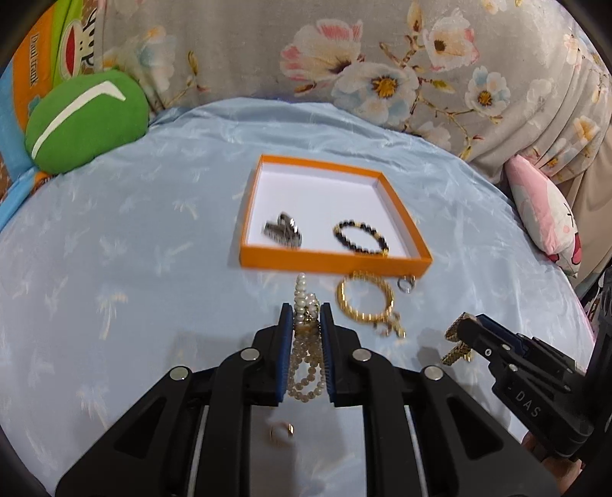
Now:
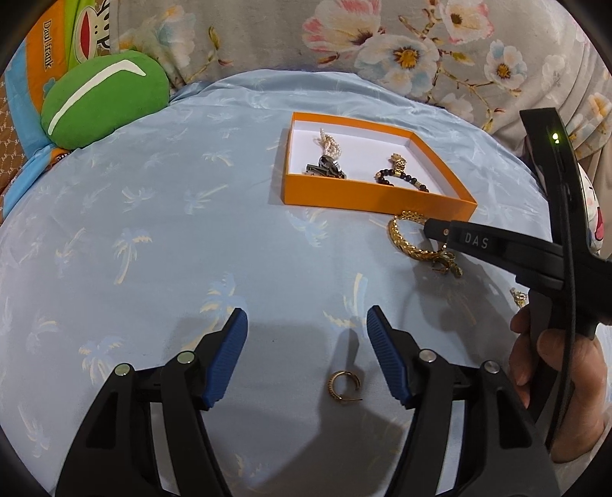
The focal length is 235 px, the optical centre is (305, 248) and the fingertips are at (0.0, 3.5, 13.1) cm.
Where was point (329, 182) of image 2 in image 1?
[282, 252]
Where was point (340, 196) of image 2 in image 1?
[292, 262]
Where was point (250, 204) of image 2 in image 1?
[211, 266]
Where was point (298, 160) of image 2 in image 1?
[261, 213]
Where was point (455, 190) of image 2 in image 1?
[414, 242]
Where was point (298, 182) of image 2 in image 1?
[253, 252]
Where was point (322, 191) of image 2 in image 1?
[275, 258]
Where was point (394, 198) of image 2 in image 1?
[345, 262]
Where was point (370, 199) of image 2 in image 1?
[321, 264]
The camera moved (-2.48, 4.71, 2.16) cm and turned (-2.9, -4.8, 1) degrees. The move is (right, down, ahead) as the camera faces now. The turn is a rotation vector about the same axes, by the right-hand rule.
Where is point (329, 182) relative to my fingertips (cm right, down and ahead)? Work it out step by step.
Match in image 1: (282, 252)
Lens distortion: small
With the camera's turn undone = (282, 252) rotated by (2.9, 4.8, -1) degrees = (302, 240)
Shift in y = 240 - 182 = 58 px
Pixels from centre = 240 - 248 = -8 px
Depth = (focal length * move down - pixels from centre * move ahead) / shift = (235 * 4.71 - (-8) * 2.16) / 58 = (1106.85 - (-17.28)) / 58 = 1124.13 / 58 = 19.4 cm
Right of the camera ~ 2.0 cm
Down from the camera ~ -5.7 cm
From the fingertips = (right, down, depth) - fingertips = (2.0, -5.7, 19.4) - (0.0, 3.5, 13.1) = (2.0, -9.2, 6.3) cm
Between the fingers? no
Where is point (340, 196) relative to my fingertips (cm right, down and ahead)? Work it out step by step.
Match in image 1: (292, 262)
Lens distortion: small
With the camera's turn undone = (292, 262) rotated by (2.9, 4.8, -1) degrees = (312, 250)
Shift in y = 250 - 196 = 54 px
Pixels from centre = 250 - 248 = 2 px
Depth = (focal length * move down - pixels from centre * move ahead) / shift = (235 * 4.71 - 2 * 2.16) / 54 = (1106.85 - 4.32) / 54 = 1102.53 / 54 = 20.4 cm
Right of the camera = (x - centre x) * depth / focal length = (340 - 305) * 20.4 / 235 = 3.0 cm
Down from the camera = (y - centre y) * depth / focal length = (196 - 248) * 20.4 / 235 = -4.5 cm
From the fingertips = (right, down, depth) - fingertips = (3.0, -4.5, 20.4) - (0.0, 3.5, 13.1) = (3.0, -8.0, 7.3) cm
Between the fingers? no
